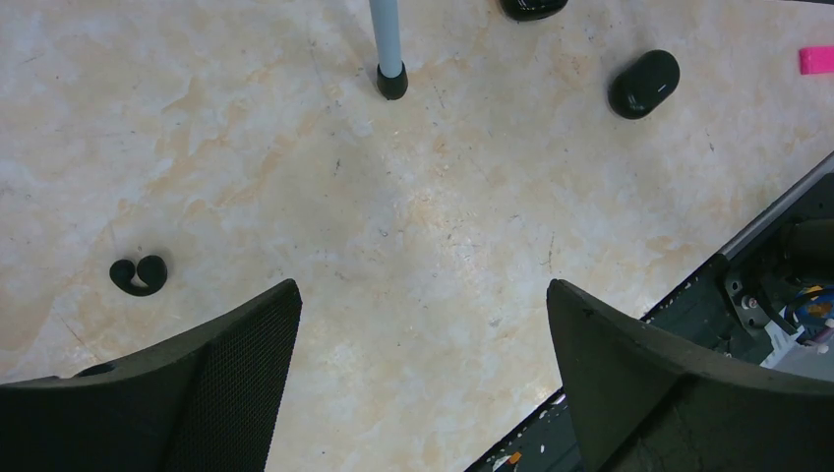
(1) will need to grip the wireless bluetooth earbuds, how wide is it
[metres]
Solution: 0.019m
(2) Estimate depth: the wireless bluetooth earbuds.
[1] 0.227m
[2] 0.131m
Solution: 1
